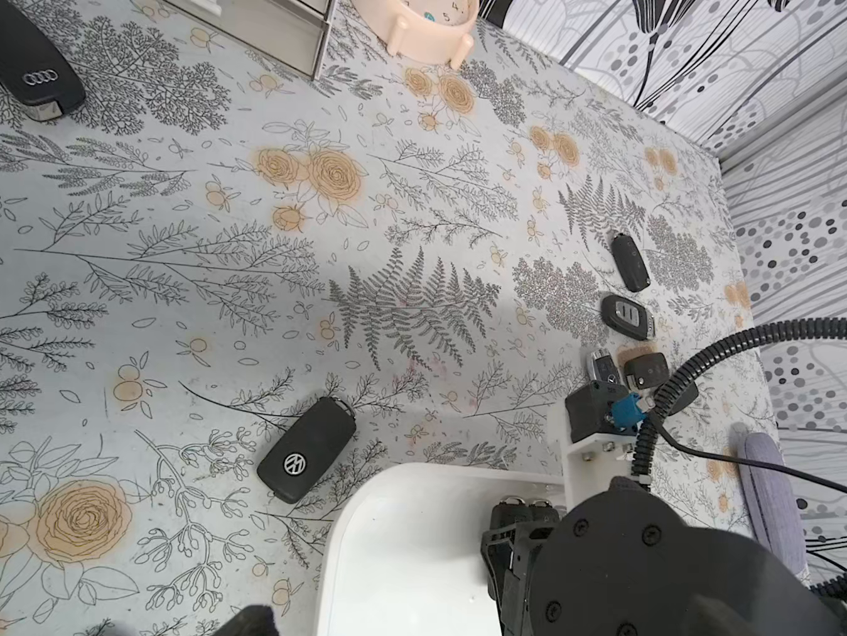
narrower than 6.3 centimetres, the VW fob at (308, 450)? Yes.
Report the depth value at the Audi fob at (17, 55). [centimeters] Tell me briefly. The Audi fob at (17, 55) has a depth from the camera of 23.1 centimetres.
